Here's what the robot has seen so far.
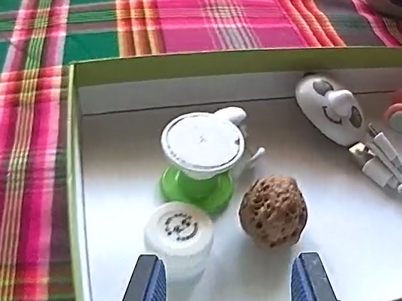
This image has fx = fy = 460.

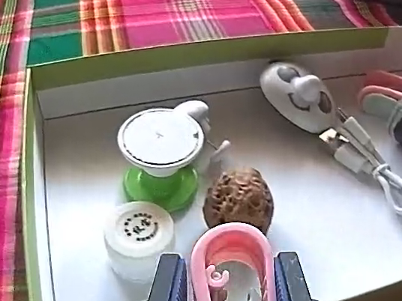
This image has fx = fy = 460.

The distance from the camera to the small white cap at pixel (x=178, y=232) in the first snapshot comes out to 17 cm.
